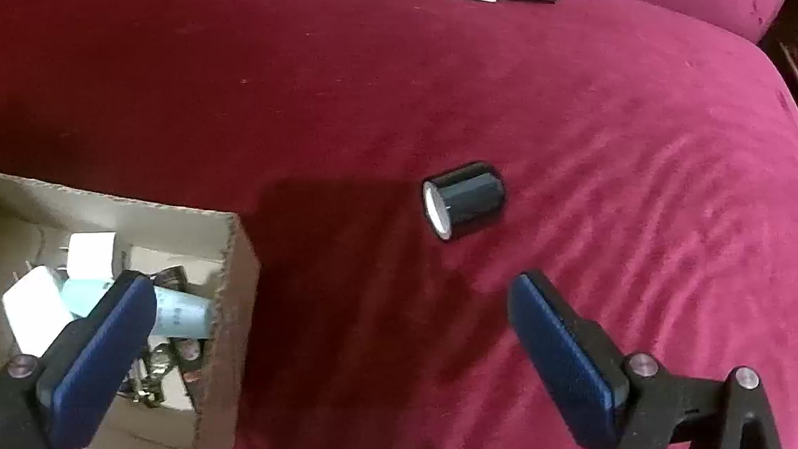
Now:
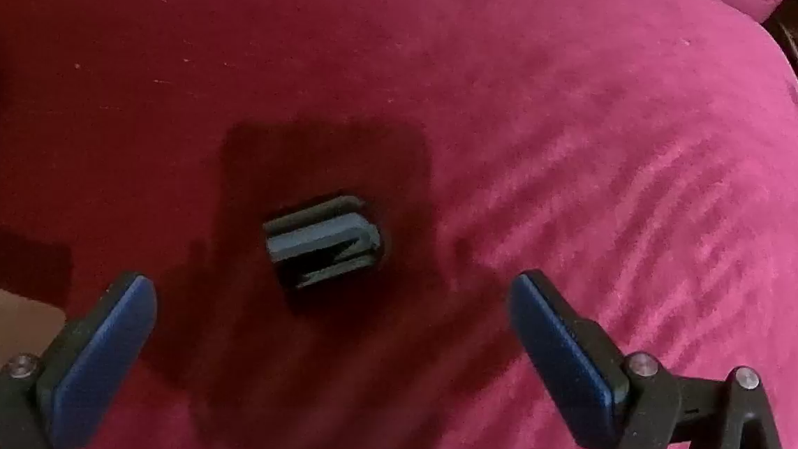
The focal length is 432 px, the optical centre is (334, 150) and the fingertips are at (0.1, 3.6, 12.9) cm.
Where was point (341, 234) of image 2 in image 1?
[475, 190]
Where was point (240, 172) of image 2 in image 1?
[379, 161]
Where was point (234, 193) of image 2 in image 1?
[373, 176]
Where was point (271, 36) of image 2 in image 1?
[398, 64]
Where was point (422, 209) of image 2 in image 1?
[507, 184]
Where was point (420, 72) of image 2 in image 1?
[505, 90]
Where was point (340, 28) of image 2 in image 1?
[445, 59]
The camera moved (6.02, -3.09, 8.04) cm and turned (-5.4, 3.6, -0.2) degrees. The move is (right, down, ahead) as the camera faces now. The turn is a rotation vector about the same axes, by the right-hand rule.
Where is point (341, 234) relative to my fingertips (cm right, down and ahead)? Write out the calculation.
In image 1: (475, 190)
Lens distortion: too large to triangulate
Estimated depth ≈ 14.1 cm
Right of the camera = (x - centre x) × depth / focal length = (341 - 334) × 14.1 / 432 = 0.2 cm
Down from the camera = (y - centre y) × depth / focal length = (234 - 150) × 14.1 / 432 = 2.7 cm
From the fingertips = (right, down, depth) - fingertips = (0.2, 2.7, 14.1) - (0.1, 3.6, 12.9) = (0.1, -0.9, 1.2) cm
Between the fingers? maybe
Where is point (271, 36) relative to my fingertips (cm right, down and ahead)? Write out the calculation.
In image 1: (398, 64)
Lens distortion: small
Without the rotation = (398, 64) rotated by (5.4, -3.6, 0.2) degrees = (372, 22)
Parallax in x = 372 - 271 = 101 px
Pixels from centre = 372 - 334 = 38 px
Depth = (focal length × move right - pixels from centre × move ahead) / parallax = (432 × 6.02 - 38 × 8.04) / 101 = (2600.64 - 305.52) / 101 = 2295.12 / 101 = 22.7 cm
Right of the camera ≈ -3.4 cm
Down from the camera ≈ -6.2 cm
From the fingertips = (right, down, depth) - fingertips = (-3.4, -6.2, 22.7) - (0.1, 3.6, 12.9) = (-3.5, -9.8, 9.8) cm
Between the fingers? no
